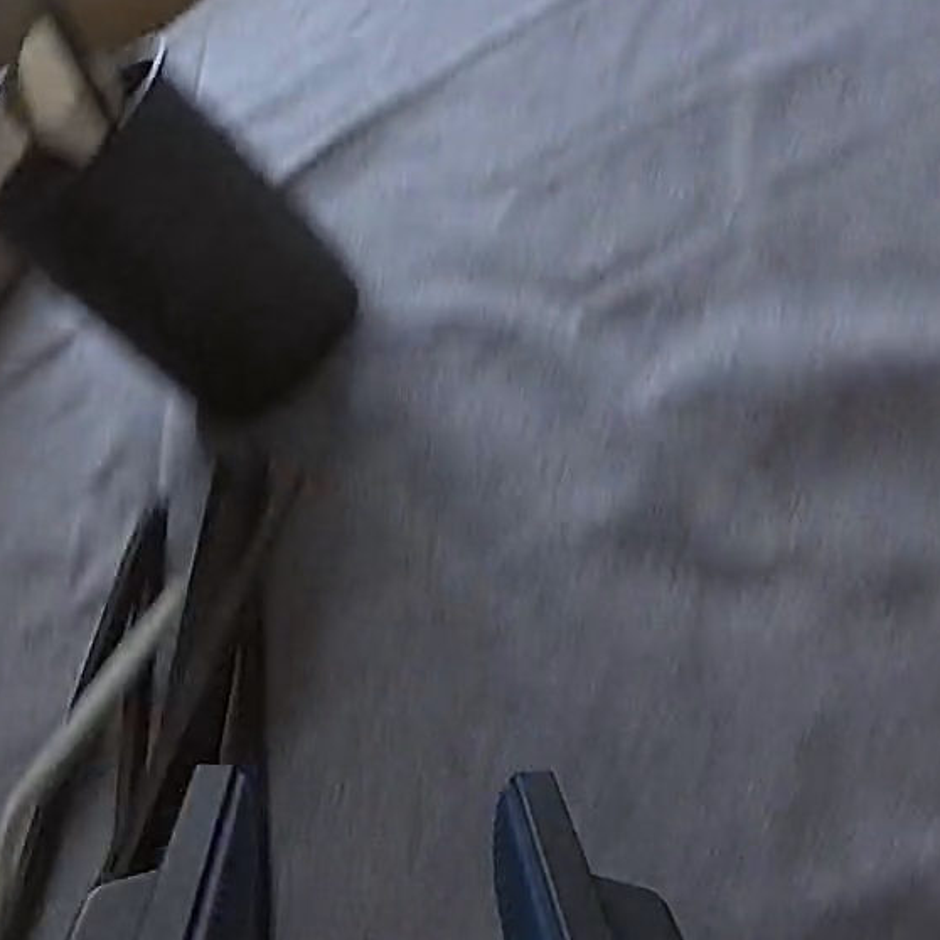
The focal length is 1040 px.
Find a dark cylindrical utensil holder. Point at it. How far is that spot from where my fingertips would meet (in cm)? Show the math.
Where the fingertips would meet: pixel (369, 810), depth: about 12.9 cm
Dark cylindrical utensil holder: pixel (170, 236), depth: about 28.9 cm
Forward = object depth - fingertip depth = 28.9 - 12.9 = 16.0 cm
Right of the fingertips: about -5.6 cm
Down from the fingertips: about -12.0 cm
Total distance = sqrt(forward^2 + right^2 + down^2) = sqrt(16.0^2 + (-5.6)^2 + (-12.0)^2) = 20.8 cm
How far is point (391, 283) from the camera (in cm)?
32.4
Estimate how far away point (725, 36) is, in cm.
28.8
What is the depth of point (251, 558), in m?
0.29
